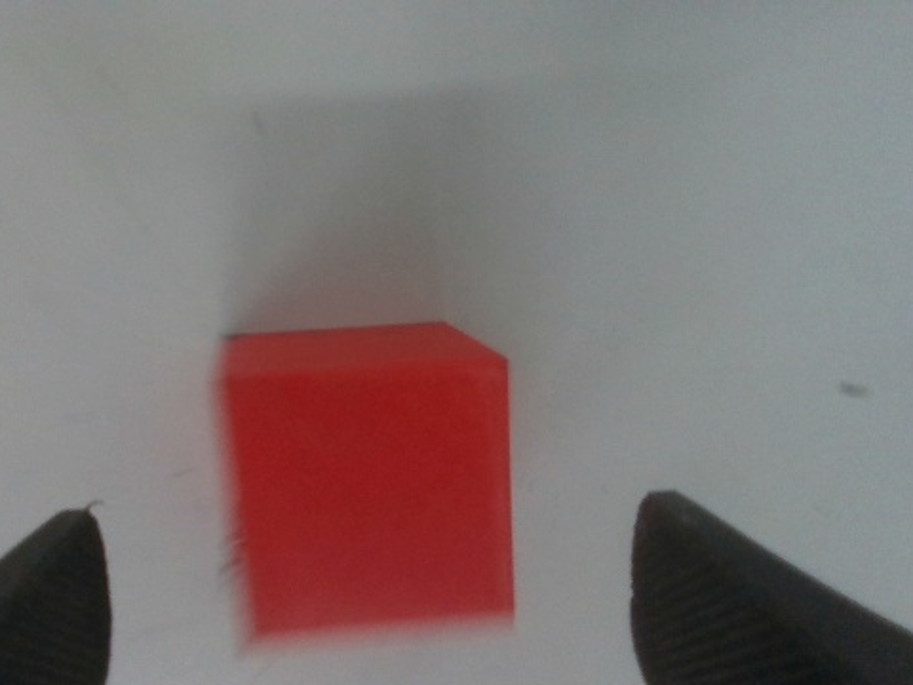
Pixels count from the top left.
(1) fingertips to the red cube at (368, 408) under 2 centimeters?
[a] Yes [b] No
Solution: [b]
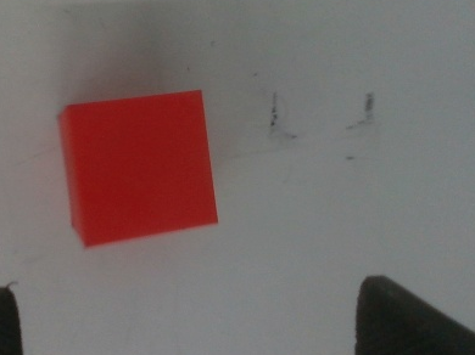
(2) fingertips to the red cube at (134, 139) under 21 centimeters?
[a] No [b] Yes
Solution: [b]
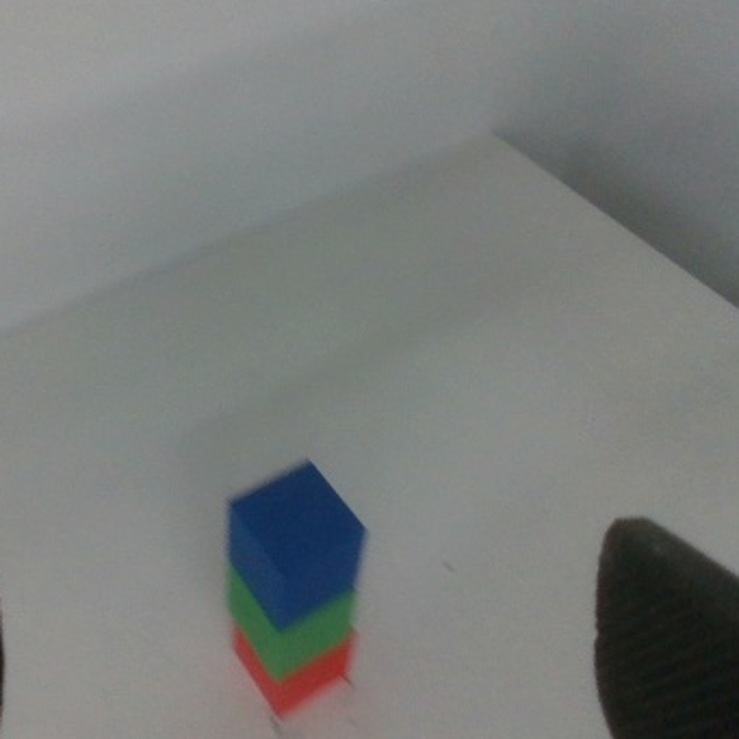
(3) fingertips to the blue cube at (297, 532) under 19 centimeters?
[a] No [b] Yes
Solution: [a]
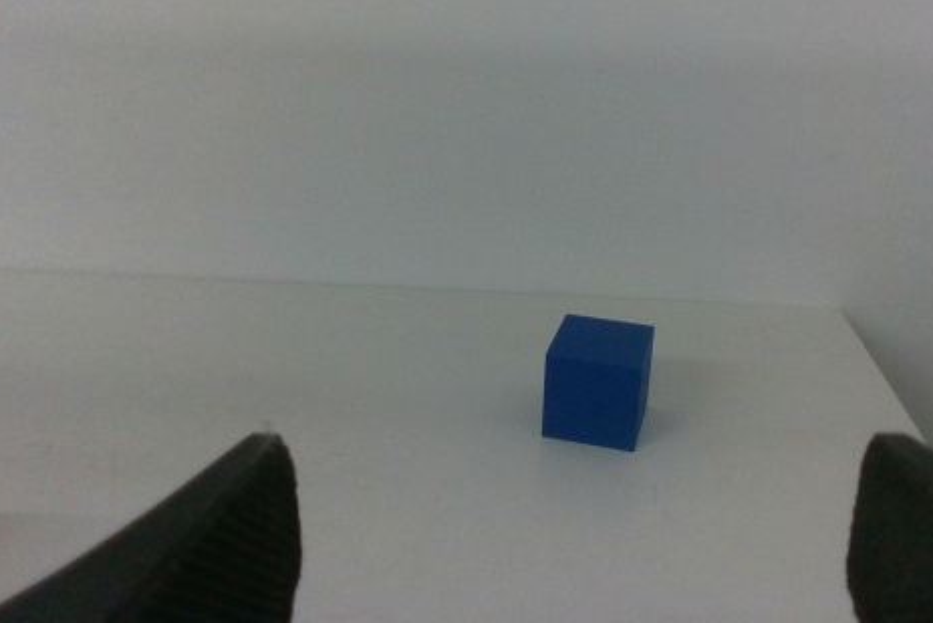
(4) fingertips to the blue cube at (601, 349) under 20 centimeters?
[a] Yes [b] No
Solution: [b]
